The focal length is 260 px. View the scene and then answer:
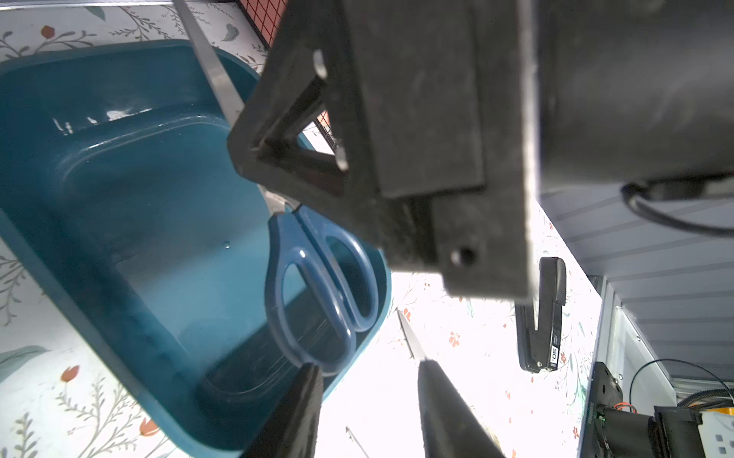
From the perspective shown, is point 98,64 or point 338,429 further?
point 338,429

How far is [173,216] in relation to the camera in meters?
0.199

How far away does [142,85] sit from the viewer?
7.27 inches

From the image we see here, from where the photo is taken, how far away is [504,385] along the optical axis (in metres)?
0.325

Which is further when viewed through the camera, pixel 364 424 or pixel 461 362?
pixel 461 362

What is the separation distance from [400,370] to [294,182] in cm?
23.7

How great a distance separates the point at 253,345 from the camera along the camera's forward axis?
20.0 cm

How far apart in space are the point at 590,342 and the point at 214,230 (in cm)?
60.5

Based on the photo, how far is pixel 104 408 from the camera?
15.6 cm

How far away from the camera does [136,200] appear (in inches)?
7.48

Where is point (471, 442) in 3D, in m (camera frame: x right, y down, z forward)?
(0.024, 0.046, 0.059)

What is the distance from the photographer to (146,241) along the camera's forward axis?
186mm

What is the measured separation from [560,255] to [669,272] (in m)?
0.208

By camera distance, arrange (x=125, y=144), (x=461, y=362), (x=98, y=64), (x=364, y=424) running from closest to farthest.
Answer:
(x=98, y=64)
(x=125, y=144)
(x=364, y=424)
(x=461, y=362)

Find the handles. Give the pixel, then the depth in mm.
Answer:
(321, 285), 115 mm

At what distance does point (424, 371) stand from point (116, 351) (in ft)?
0.466

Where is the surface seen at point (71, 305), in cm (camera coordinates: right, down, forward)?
(-13.5, 3.3, 11.8)

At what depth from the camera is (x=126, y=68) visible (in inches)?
6.64
